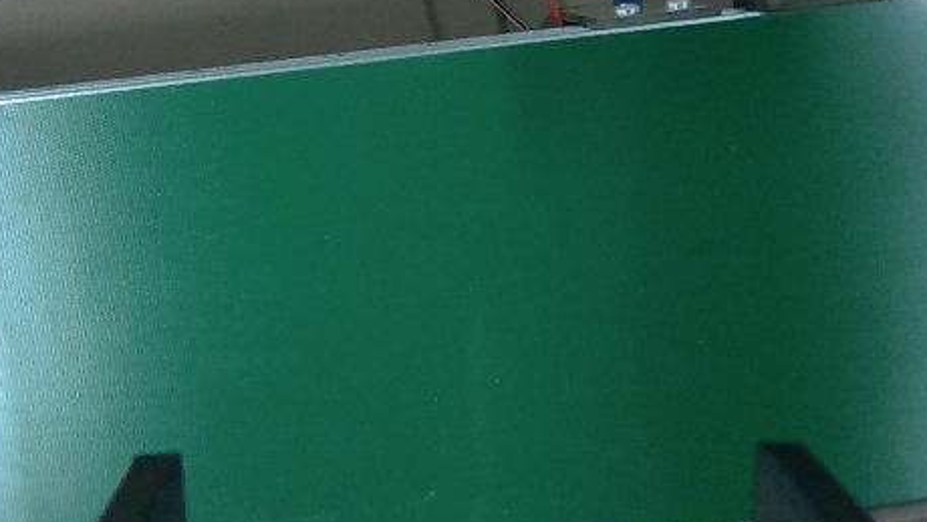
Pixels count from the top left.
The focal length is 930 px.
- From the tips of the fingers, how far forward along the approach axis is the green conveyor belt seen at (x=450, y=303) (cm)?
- 10.1 cm
